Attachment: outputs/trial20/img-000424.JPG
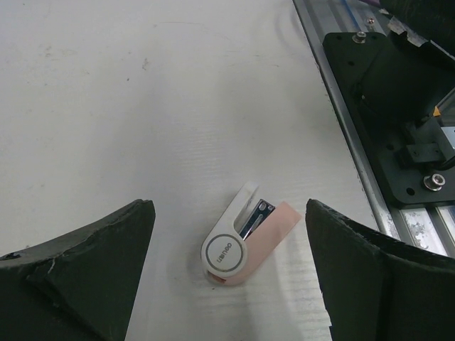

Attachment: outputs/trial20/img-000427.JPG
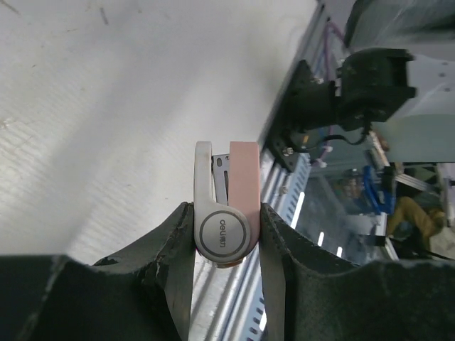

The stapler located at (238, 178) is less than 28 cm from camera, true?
yes
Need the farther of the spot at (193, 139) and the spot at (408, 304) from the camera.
the spot at (193, 139)
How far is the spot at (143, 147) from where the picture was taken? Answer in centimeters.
22.6 cm
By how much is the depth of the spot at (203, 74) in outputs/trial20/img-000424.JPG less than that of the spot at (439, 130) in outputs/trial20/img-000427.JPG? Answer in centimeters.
49.3 cm
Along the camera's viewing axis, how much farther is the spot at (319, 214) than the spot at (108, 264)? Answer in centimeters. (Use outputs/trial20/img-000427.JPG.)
40.1 cm
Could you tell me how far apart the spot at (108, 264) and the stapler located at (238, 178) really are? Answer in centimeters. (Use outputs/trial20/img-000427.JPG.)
8.1 cm
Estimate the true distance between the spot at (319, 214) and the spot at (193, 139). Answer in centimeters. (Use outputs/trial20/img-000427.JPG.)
29.3 cm
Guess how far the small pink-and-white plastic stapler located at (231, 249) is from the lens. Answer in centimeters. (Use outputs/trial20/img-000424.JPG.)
15.5 cm
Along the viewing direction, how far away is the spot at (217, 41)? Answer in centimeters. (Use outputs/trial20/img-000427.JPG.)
30.7 cm
